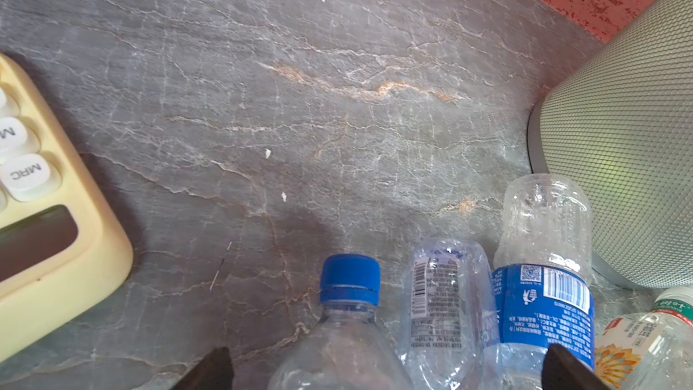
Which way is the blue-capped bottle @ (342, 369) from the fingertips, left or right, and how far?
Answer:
0.7 inches to the left
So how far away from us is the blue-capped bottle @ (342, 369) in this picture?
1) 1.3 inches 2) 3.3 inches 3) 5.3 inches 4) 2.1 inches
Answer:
3
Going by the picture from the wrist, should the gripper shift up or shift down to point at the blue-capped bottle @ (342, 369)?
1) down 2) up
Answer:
1
